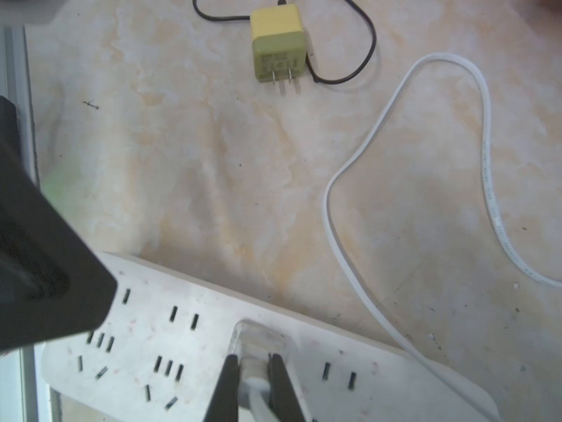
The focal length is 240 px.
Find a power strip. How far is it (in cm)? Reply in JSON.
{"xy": [139, 368], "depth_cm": 12.3}
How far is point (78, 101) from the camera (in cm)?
20.3
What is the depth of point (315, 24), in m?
0.204
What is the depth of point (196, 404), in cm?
11.8
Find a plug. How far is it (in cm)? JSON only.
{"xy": [278, 34], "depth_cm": 17.3}
